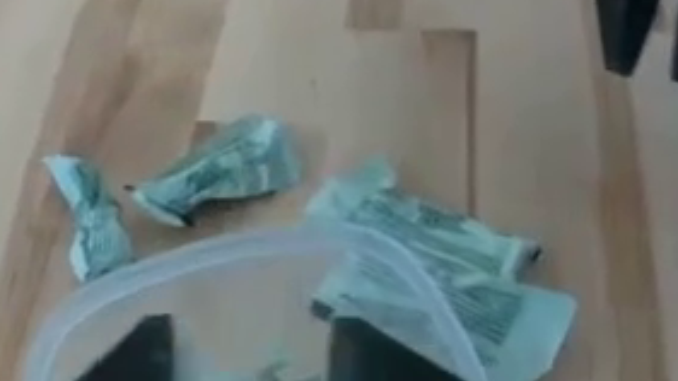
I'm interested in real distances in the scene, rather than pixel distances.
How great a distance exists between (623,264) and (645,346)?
0.02 m

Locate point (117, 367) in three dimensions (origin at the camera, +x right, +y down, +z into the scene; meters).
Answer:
(-0.025, 0.020, 0.084)

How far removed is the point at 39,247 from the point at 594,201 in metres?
0.16

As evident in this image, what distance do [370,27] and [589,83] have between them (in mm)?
71

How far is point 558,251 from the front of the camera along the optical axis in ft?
0.72

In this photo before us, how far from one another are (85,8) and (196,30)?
0.161 ft

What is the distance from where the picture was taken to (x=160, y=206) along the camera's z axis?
0.22m

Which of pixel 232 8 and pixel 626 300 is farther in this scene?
pixel 232 8

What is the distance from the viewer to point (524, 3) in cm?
27.9

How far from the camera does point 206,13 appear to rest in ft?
0.94

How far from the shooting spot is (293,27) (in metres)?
0.28

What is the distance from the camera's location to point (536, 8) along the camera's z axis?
0.912ft

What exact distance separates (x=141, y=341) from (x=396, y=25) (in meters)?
0.20

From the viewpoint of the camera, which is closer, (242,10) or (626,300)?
(626,300)

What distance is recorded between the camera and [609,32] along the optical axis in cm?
20.3

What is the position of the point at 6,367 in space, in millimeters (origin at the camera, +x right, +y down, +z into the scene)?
(-92, 49, 201)

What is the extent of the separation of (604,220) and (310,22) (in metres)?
0.12

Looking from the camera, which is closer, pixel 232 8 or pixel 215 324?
pixel 215 324

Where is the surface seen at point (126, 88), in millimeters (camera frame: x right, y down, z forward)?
(-74, -36, 265)

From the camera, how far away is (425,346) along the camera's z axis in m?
0.20

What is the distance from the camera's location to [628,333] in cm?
20.6
